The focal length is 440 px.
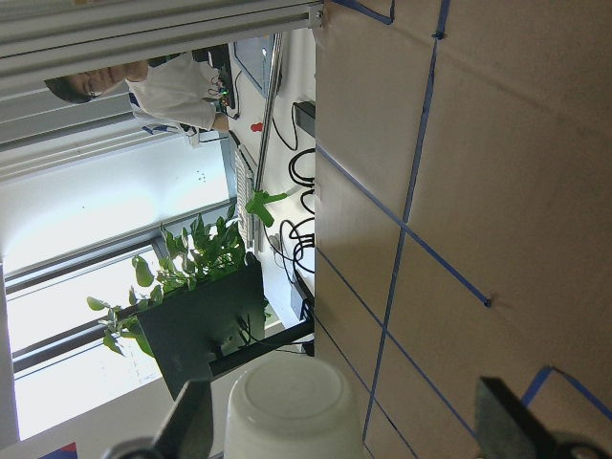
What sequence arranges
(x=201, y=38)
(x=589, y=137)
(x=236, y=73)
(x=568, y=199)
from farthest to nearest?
(x=236, y=73) > (x=201, y=38) > (x=568, y=199) > (x=589, y=137)

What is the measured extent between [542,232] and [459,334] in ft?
0.72

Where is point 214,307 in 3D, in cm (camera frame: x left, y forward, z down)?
(24.5, 112.1, 20.4)

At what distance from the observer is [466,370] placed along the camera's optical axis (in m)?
0.60

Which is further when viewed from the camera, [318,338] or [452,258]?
[318,338]

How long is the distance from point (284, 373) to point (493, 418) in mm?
100

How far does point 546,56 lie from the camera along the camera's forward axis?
1.153 feet

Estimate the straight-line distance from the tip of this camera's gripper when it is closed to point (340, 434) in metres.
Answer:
0.04

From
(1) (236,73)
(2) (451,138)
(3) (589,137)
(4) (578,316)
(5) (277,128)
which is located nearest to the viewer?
(3) (589,137)

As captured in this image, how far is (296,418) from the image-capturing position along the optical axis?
185 millimetres

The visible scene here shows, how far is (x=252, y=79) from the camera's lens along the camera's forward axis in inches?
40.35

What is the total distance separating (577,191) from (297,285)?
3.127ft

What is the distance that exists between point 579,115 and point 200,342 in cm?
104.5

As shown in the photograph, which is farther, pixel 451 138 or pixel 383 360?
pixel 383 360

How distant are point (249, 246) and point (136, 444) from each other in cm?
151.1

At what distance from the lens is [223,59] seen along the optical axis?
1.21m

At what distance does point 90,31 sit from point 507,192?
46.3 centimetres

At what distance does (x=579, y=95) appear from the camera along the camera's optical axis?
33.9cm

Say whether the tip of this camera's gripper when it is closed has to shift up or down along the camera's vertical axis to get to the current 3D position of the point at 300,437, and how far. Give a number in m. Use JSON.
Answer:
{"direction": "down", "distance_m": 0.026}

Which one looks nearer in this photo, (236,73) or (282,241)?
(236,73)

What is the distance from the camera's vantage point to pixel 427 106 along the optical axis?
1.604ft

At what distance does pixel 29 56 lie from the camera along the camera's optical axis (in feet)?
1.49

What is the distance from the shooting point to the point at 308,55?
0.82m

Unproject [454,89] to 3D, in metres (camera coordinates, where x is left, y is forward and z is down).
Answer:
(-0.144, 0.445, -0.139)

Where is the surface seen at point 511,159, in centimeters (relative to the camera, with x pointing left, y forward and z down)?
(-18.8, 41.6, -6.4)

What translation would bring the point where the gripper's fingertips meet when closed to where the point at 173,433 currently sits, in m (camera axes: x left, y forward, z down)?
(0.046, -0.047, -0.007)

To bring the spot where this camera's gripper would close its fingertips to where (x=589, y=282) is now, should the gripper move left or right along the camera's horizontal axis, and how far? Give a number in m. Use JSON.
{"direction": "right", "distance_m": 0.234}
